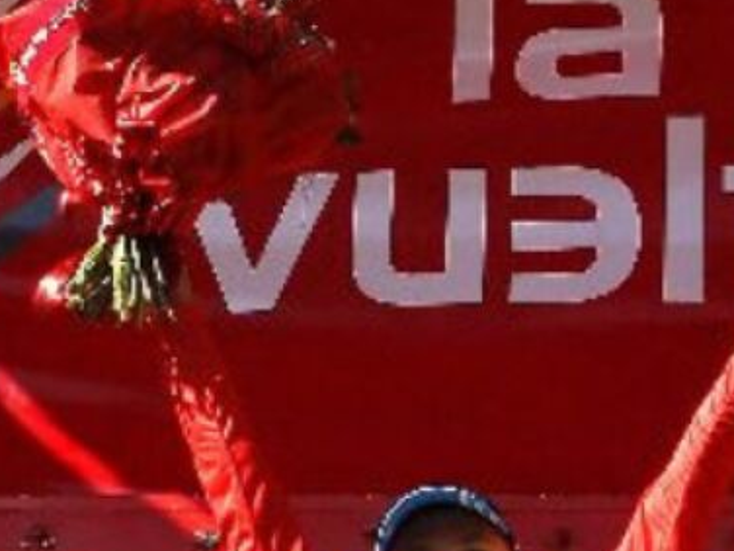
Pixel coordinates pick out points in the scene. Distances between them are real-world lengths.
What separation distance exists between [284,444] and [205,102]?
2442mm

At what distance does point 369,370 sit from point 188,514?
33 cm

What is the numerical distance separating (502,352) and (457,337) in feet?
0.24

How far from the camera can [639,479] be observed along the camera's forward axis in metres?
8.30

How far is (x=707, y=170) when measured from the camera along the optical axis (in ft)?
27.8

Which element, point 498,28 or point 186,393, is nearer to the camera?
point 186,393

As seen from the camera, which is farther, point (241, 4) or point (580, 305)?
point (580, 305)

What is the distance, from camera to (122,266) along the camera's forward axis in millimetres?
5821

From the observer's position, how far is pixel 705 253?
332 inches

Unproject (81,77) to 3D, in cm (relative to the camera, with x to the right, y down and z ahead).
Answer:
(-28, -20, 609)

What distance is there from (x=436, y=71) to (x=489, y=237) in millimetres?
286

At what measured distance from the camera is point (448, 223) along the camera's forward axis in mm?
8570

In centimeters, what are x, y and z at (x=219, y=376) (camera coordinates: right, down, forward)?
(-14, 9, 570)

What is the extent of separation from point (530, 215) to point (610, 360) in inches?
10.9

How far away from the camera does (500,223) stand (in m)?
8.55

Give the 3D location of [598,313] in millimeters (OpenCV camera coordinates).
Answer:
(317, 52, 8429)

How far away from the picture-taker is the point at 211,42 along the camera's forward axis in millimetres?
6128

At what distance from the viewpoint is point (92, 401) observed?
853 centimetres

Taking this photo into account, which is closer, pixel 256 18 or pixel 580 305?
pixel 256 18

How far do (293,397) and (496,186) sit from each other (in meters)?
0.42

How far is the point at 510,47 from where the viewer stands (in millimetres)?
8677
